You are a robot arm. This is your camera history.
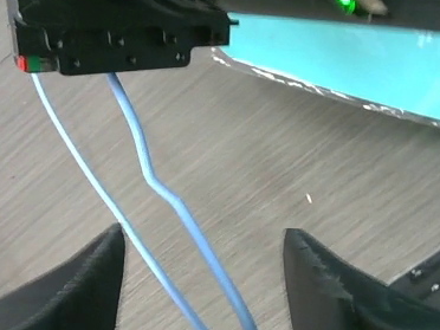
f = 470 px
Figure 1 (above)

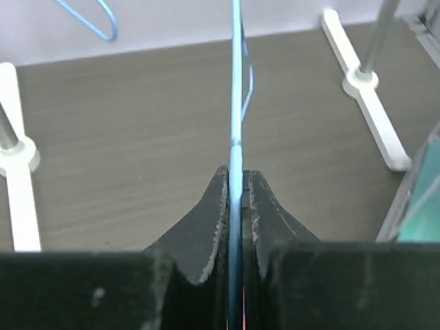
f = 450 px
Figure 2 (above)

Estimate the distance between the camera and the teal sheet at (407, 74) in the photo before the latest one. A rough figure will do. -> 360 mm
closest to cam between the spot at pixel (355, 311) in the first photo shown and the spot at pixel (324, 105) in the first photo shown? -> the spot at pixel (355, 311) in the first photo shown
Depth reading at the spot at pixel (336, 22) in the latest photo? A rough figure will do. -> 845 mm
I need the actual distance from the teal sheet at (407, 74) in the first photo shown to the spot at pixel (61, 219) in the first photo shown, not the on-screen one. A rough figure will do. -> 386 mm
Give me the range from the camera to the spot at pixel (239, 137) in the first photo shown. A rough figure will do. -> 465 mm
